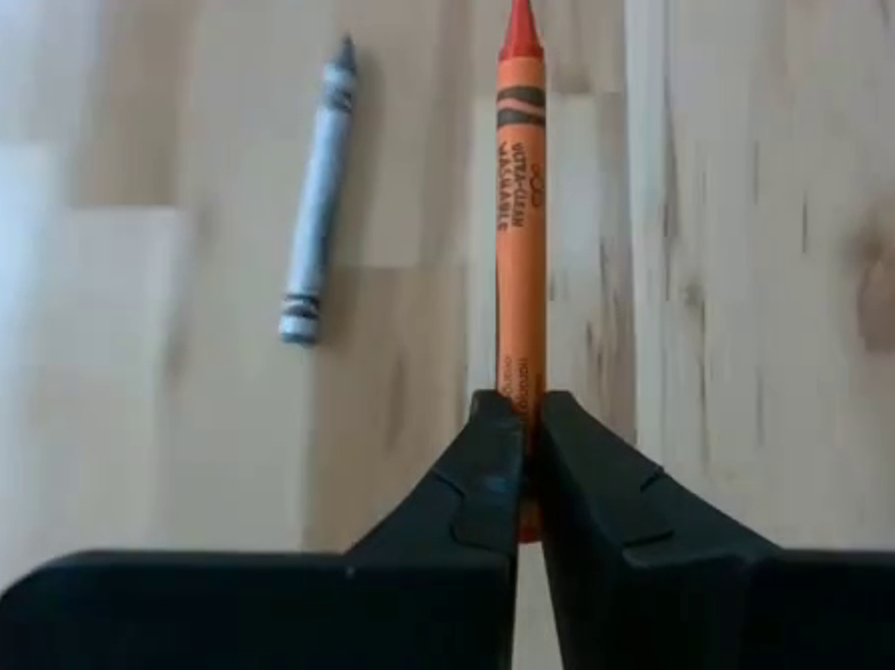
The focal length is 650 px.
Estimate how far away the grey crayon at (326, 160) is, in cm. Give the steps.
Actual size ~ 9.3 cm
Edge pixels: (295, 344), (347, 37)
Apparent size = sqrt((347 - 295)**2 + (344 - 37)**2) = 311 px
Distance = focal length * actual size / apparent size = 650 * 9.3 / 311 = 19.4 cm
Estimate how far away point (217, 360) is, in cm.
18.4
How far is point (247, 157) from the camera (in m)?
0.193
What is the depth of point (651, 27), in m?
0.187
